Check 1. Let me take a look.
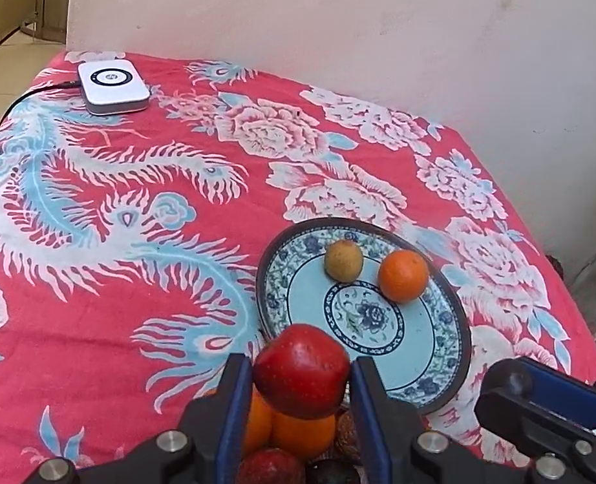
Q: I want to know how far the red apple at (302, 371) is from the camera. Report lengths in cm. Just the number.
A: 11.0
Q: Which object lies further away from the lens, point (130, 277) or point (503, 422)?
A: point (130, 277)
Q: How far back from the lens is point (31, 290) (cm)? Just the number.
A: 18.3
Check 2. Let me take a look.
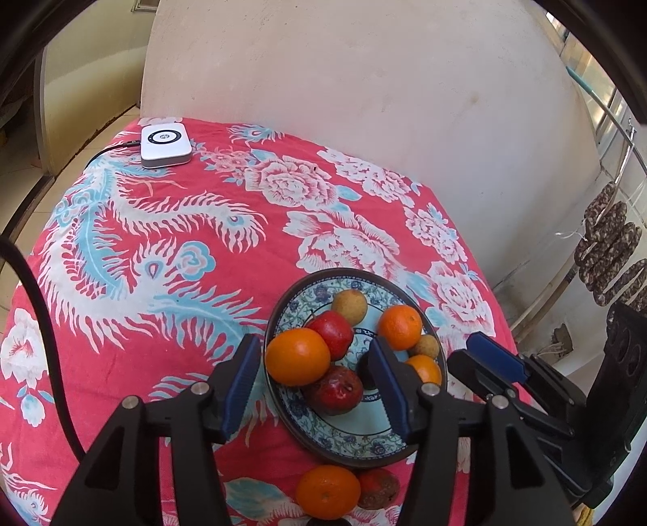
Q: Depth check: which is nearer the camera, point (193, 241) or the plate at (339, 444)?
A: plate at (339, 444)
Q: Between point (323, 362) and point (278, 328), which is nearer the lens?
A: point (323, 362)
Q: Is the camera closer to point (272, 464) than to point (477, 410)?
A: No
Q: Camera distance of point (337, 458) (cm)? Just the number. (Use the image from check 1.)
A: 16.2
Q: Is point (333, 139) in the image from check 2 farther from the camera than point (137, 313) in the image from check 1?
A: Yes
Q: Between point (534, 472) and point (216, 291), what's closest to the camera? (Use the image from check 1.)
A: point (534, 472)
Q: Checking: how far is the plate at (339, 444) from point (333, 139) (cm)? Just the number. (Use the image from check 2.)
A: 40.2
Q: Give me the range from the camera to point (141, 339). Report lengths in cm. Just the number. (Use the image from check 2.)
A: 12.2
